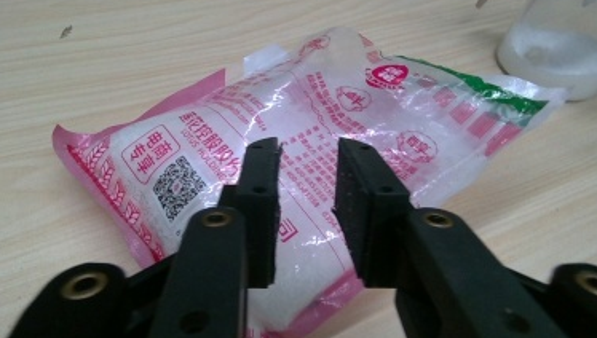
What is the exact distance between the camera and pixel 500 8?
1.094 ft

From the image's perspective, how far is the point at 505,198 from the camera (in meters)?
0.200

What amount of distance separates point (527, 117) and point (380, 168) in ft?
0.430

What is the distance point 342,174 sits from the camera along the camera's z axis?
0.342 ft

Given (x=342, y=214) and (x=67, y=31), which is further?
(x=67, y=31)

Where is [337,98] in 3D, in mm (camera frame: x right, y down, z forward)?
(21, -38, 185)

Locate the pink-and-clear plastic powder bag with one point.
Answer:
(299, 160)

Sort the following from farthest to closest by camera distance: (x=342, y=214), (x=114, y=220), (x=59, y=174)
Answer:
(x=59, y=174)
(x=114, y=220)
(x=342, y=214)

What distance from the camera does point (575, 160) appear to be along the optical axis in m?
0.225

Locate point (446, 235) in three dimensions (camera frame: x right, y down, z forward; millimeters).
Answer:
(30, 13, 71)

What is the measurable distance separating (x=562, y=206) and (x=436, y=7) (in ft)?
0.688

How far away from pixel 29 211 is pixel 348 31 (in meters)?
0.196

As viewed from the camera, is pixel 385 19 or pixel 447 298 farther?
pixel 385 19

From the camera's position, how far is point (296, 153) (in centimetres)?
15.5

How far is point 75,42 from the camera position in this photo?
237 mm

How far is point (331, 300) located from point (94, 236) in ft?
0.370

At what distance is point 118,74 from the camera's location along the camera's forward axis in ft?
0.732

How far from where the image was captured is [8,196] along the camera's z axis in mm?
165
